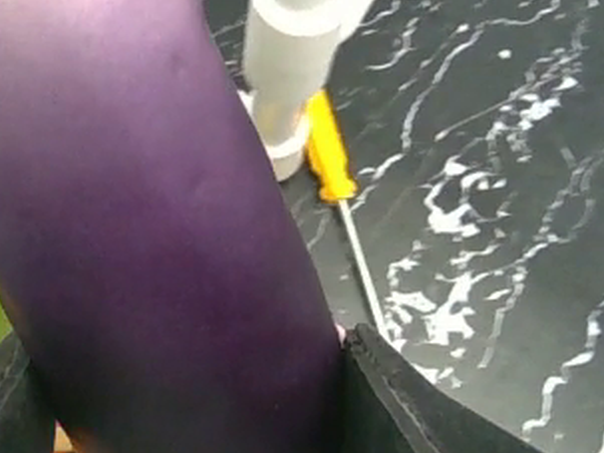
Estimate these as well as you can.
Comparing the purple eggplant at (100, 182) with the spot at (278, 244), the object at greater depth is the spot at (278, 244).
From where the picture was taken, the spot at (106, 354) is about 0.105 meters away.
The camera is separated from the spot at (282, 260) by 0.110 meters.
The z-distance from the camera to the spot at (172, 426) is 0.112 meters.
In the real scene, the purple eggplant at (100, 182) and the spot at (282, 260) are separated by 0.030 meters, point to point.
